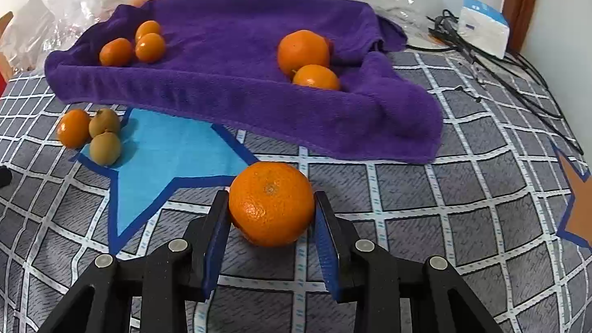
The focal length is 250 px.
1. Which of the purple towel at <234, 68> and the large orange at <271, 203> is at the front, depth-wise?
large orange
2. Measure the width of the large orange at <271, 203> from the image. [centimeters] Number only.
3.6
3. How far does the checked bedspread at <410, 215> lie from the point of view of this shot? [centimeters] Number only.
12.2
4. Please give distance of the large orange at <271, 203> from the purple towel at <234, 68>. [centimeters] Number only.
15.8
